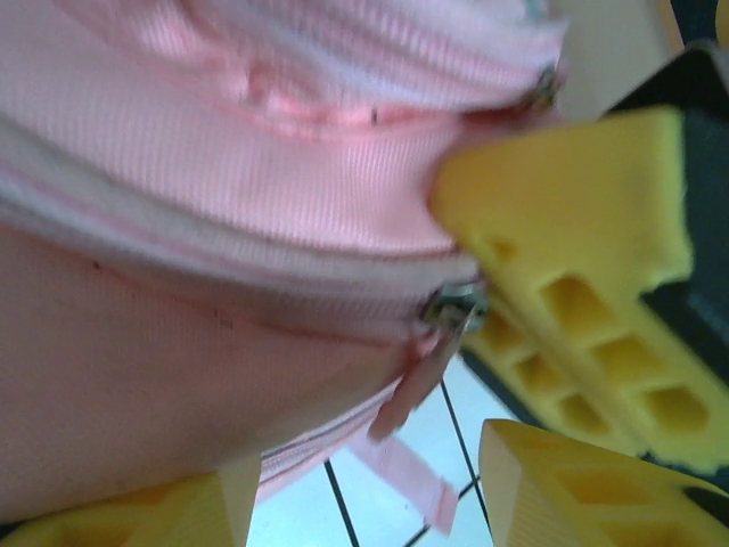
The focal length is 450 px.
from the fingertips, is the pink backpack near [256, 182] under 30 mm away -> no
